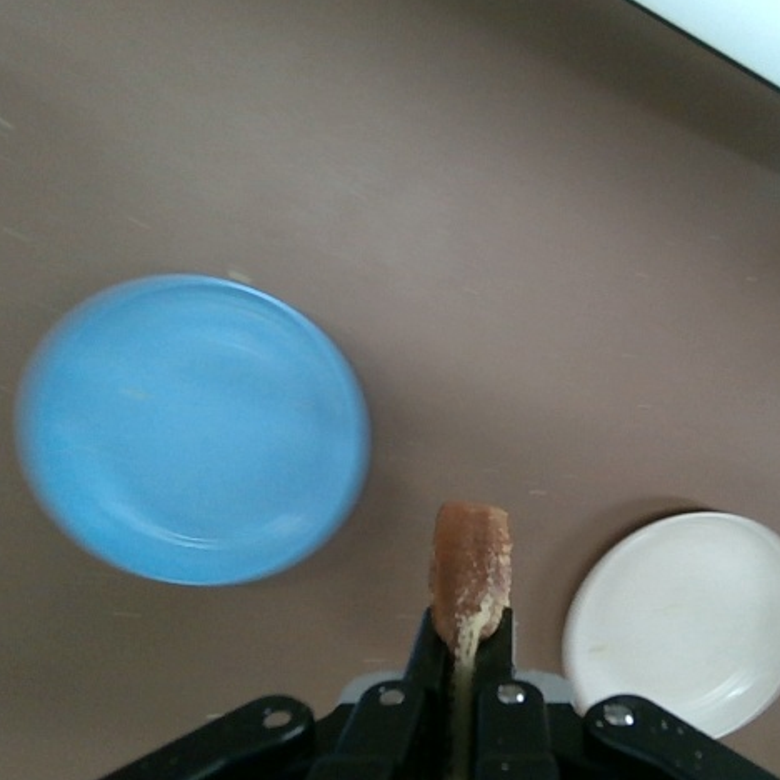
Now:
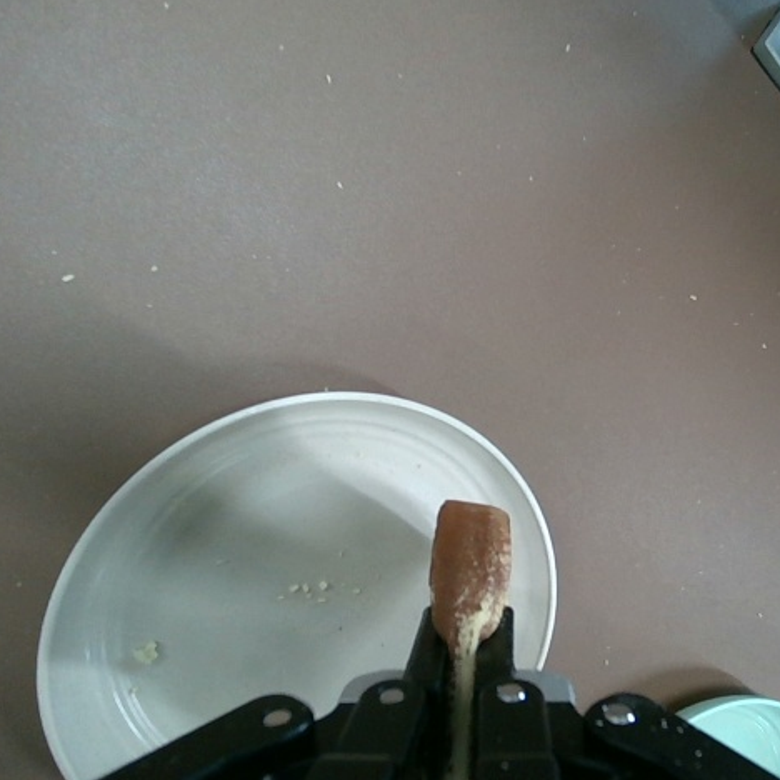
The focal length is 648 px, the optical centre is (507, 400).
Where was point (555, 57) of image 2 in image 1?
[746, 286]
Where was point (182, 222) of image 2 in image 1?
[576, 448]
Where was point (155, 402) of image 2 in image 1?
[580, 534]
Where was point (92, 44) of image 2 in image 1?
[526, 382]
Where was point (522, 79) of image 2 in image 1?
[729, 307]
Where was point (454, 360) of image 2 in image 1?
[719, 473]
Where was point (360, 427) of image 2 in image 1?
[680, 526]
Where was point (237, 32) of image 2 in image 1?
[583, 349]
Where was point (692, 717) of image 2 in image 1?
out of view
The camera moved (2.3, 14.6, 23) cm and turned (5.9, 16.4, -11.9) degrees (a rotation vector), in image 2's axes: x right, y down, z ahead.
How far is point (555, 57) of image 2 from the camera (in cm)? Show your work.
In image 1: (746, 286)
Lens distortion: small
Corrected for the turn = (746, 286) rotated by (-5.9, -16.4, 11.9) degrees = (560, 388)
Disparity in y = 388 - 57 = 331 px
Pixels from centre = 388 - 400 = -12 px
Depth = (focal length * move down - pixels from centre * move ahead) / disparity = (648 * 14.6 - (-12) * 23) / 331 = (9460.8 - (-276)) / 331 = 9736.8 / 331 = 29.4 cm
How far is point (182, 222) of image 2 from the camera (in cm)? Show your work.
In image 1: (576, 448)
Lens distortion: small
Corrected for the turn = (576, 448) rotated by (-5.9, -16.4, 11.9) degrees = (371, 511)
Disparity in y = 511 - 222 = 289 px
Pixels from centre = 511 - 400 = 111 px
Depth = (focal length * move down - pixels from centre * move ahead) / disparity = (648 * 14.6 - 111 * 23) / 289 = (9460.8 - 2553) / 289 = 6907.8 / 289 = 23.9 cm
